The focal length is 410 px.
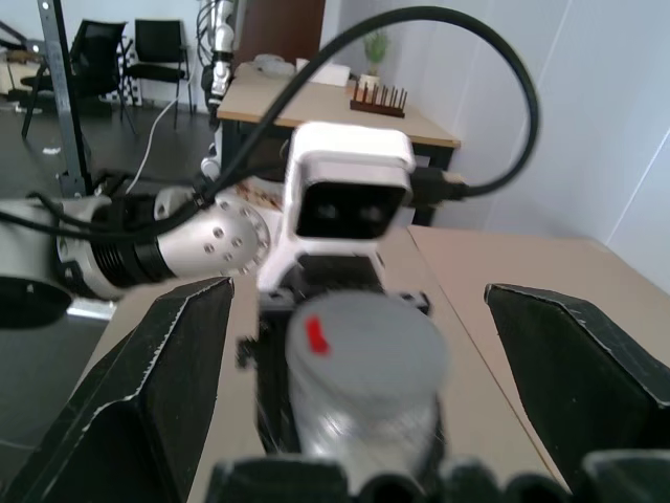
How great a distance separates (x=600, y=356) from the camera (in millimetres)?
66

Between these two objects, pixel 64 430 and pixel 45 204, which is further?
pixel 45 204

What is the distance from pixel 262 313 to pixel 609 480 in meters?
0.130

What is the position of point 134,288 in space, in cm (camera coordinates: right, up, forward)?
(-12.8, -2.5, 26.8)

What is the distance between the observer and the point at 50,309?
0.260 m

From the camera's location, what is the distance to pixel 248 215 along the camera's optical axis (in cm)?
24.2

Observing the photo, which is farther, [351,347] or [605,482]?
[351,347]

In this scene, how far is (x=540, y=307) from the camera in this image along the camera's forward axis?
0.081 meters

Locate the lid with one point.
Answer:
[360,341]

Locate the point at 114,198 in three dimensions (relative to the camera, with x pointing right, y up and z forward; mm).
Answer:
(-134, 32, 256)

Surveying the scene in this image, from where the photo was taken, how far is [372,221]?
170 mm

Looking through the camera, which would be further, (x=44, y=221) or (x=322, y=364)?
(x=44, y=221)

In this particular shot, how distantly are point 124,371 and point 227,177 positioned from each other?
5.16 inches

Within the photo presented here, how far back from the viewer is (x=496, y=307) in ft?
0.324

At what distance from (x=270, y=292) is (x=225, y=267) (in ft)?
0.293

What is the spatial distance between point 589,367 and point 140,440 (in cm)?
7.2

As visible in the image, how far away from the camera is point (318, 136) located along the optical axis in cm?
15.3

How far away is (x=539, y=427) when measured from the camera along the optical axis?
0.268 ft
